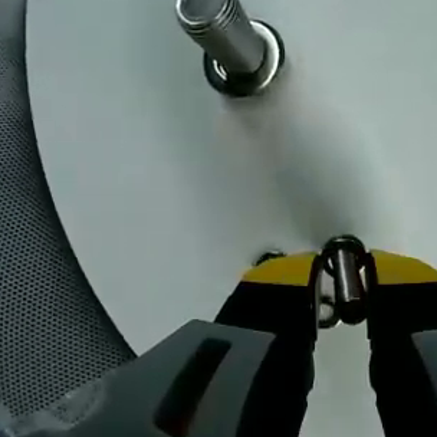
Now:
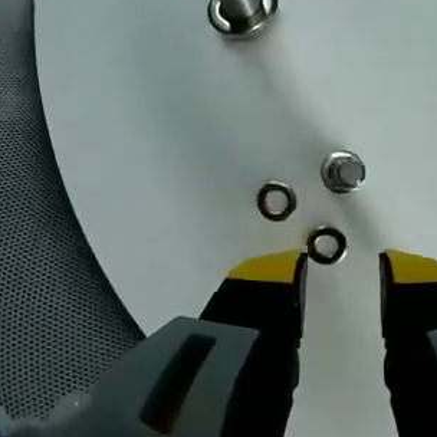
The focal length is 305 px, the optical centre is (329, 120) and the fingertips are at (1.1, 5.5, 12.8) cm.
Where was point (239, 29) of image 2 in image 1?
[242, 86]
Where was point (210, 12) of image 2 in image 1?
[206, 66]
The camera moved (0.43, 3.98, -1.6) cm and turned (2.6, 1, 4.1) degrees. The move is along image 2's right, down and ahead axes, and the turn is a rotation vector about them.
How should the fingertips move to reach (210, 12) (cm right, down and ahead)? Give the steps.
In image 1: (206, 66)
Lens distortion: too large to triangulate
Estimated depth ≈ 14.4 cm
Right of the camera ≈ -6.3 cm
Down from the camera ≈ -5.7 cm
Offset = (right, down, depth) − fingertips = (-6.3, -5.7, 14.4) − (1.1, 5.5, 12.8) = (-7.4, -11.2, 1.6) cm
Between the fingers? no
